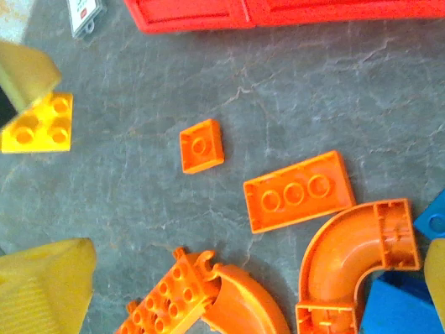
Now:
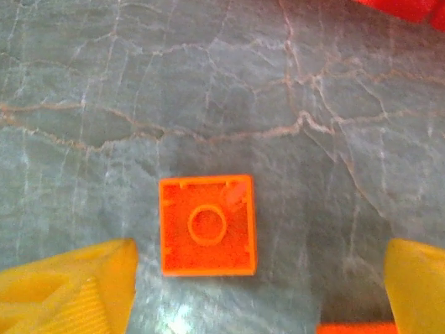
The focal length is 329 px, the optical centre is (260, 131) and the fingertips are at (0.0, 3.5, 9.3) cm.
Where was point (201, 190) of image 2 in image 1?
[196, 132]
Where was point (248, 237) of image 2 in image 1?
[212, 146]
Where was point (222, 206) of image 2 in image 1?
[204, 136]
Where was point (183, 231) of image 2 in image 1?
[190, 152]
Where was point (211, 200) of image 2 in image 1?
[200, 135]
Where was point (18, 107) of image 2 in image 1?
[135, 127]
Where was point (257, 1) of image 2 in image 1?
[216, 46]
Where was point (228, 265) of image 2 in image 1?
[207, 160]
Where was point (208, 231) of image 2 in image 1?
[199, 149]
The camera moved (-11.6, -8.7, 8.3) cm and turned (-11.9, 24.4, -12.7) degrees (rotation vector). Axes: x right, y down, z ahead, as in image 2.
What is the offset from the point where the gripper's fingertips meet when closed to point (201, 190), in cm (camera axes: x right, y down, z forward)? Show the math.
Same point in image 1: (196, 132)
Lens distortion: small
Without the rotation = (196, 132) rotated by (11.9, -24.4, 12.7) degrees = (33, 19)
Disparity in y = 19 - 190 = -171 px
Pixels from centre = 19 - 131 = -112 px
Depth = (focal length × move down - pixels from centre × move ahead) / disparity = (329 × (-8.7) - (-112) × 8.3) / (-171) = (-2862.3 - (-929.6)) / (-171) = -1932.7 / (-171) = 11.3 cm
Right of the camera = (x - centre x) × depth / focal length = (201 - 260) × 11.3 / 329 = -2.0 cm
Down from the camera = (y - centre y) × depth / focal length = (190 - 131) × 11.3 / 329 = 2.0 cm
From the fingertips = (right, down, depth) - fingertips = (-2.0, 2.0, 11.3) - (0.0, 3.5, 9.3) = (-2.0, -1.5, 2.0) cm
If I closed now, would that point be between the fingertips? no
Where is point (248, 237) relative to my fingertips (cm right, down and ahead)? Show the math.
Same point in image 1: (212, 146)
Lens distortion: small
Without the rotation = (212, 146) rotated by (11.9, -24.4, 12.7) degrees = (53, 42)
Disparity in x = 53 - 248 = -195 px
Pixels from centre = 53 - 260 = -207 px
Depth = (focal length × move right - pixels from centre × move ahead) / disparity = (329 × (-11.6) - (-207) × 8.3) / (-195) = (-3816.4 - (-1718.1)) / (-195) = -2098.3 / (-195) = 10.8 cm
Right of the camera = (x - centre x) × depth / focal length = (248 - 260) × 10.8 / 329 = -0.4 cm
Down from the camera = (y - centre y) × depth / focal length = (237 - 131) × 10.8 / 329 = 3.5 cm
From the fingertips = (right, down, depth) - fingertips = (-0.4, 3.5, 10.8) - (0.0, 3.5, 9.3) = (-0.4, 0.0, 1.5) cm
If I closed now, would that point be between the fingertips? maybe
